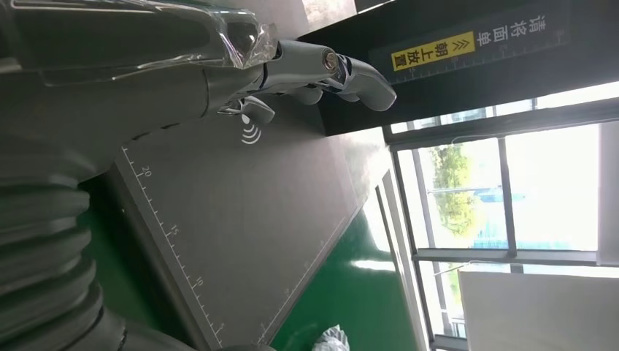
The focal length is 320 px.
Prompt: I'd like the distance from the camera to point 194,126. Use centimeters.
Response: approx. 21.9 cm

